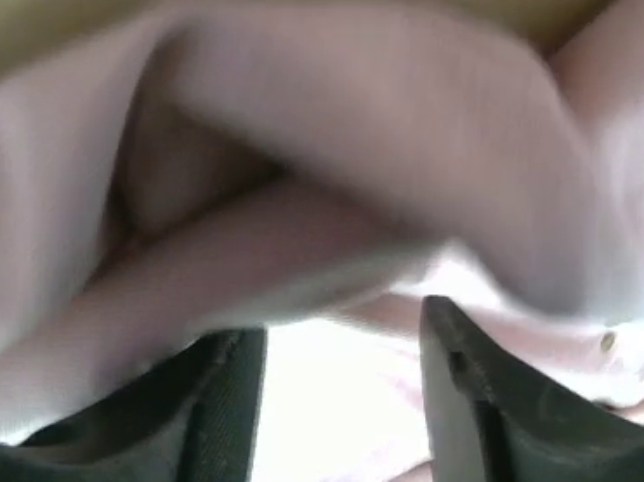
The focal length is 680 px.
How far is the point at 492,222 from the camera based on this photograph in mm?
115

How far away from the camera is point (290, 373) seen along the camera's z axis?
0.587 ft

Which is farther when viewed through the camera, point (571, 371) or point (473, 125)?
point (571, 371)

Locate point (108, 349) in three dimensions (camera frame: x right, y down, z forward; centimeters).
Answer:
(-3.5, 1.8, 11.6)

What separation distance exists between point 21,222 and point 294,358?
8.8cm

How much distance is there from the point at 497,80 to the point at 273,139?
0.038 metres

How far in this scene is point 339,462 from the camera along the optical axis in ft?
0.766

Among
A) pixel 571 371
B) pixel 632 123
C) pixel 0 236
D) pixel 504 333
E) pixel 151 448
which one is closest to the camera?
pixel 151 448

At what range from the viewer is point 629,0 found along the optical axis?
112mm

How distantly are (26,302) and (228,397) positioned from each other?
35mm

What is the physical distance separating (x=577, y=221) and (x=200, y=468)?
7.8 cm

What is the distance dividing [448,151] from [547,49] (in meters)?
0.032

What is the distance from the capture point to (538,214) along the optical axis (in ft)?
0.385

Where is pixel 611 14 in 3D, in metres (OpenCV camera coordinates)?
(0.051, -0.040, 0.115)

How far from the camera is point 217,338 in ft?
0.371

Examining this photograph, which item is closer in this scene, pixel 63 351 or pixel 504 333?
pixel 63 351

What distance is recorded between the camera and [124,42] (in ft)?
0.311

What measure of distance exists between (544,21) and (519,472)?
0.271 feet

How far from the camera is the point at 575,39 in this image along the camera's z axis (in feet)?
0.393

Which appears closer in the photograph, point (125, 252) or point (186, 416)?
point (186, 416)

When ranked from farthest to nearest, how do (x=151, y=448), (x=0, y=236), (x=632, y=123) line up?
1. (x=632, y=123)
2. (x=0, y=236)
3. (x=151, y=448)

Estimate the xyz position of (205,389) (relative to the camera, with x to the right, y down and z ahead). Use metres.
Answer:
(-0.015, 0.020, 0.092)

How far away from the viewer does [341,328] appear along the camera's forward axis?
168mm
